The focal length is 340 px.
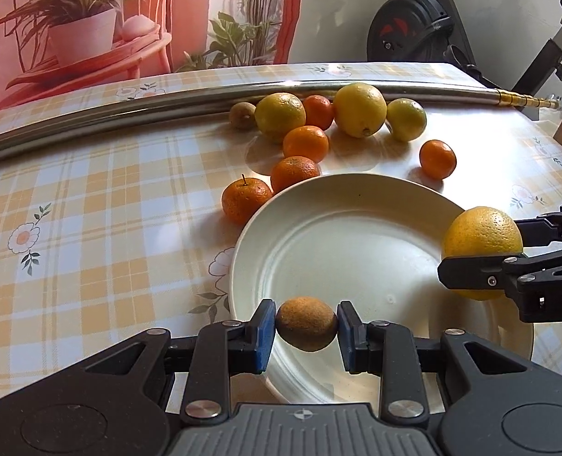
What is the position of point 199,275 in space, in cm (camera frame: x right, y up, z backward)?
(-5.2, -3.0, -21.3)

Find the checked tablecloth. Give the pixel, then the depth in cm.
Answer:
(81, 210), 23.8 cm

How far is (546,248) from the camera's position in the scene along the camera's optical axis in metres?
0.26

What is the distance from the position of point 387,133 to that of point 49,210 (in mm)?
339

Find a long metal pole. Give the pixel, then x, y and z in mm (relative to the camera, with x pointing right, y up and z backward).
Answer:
[127, 111], at (-151, 113, -299)

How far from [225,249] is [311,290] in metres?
0.06

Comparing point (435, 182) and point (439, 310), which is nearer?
point (439, 310)

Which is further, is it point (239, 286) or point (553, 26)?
point (553, 26)

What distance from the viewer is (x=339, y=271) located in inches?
8.63

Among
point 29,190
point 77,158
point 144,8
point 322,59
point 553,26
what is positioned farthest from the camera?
point 322,59

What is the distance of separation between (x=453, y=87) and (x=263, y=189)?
367 mm

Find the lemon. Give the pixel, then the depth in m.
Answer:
(483, 238), 0.173 m

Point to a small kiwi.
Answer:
[243, 115]

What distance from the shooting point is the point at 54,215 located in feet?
0.76

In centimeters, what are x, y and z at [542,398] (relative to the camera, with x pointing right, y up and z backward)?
(5.5, -3.7, -5.0)

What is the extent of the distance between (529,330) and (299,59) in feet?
4.91

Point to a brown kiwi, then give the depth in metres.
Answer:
(306, 323), 0.134 metres

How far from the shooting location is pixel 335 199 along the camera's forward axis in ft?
0.82

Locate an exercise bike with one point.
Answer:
(449, 31)

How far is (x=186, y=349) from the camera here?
0.302 feet

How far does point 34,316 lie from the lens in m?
0.17

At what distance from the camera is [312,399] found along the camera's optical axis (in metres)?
0.16

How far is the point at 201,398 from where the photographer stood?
0.212ft
